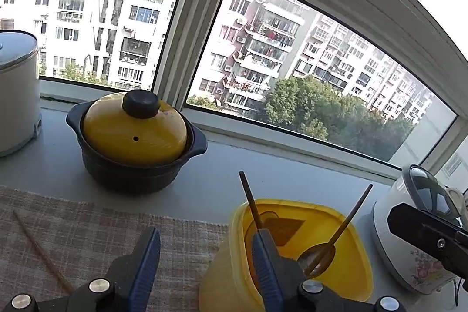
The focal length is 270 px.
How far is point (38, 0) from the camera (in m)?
0.348
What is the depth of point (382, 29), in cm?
36.5
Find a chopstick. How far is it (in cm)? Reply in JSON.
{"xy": [36, 246], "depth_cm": 25.8}
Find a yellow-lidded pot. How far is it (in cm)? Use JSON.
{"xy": [136, 129], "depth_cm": 32.0}
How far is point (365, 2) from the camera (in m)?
0.328
